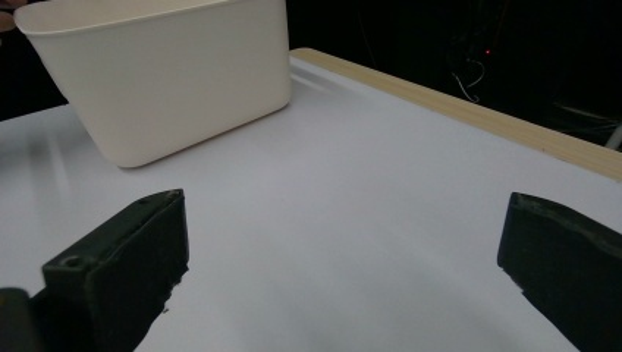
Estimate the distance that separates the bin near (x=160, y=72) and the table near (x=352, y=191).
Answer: about 22.0 cm
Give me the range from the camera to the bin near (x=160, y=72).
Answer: about 31.0 cm
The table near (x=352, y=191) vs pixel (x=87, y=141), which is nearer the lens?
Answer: the table near (x=352, y=191)
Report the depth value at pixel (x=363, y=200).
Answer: about 29.7 cm
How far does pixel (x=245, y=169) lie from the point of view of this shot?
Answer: about 34.3 cm
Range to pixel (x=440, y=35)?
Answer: about 133.2 cm
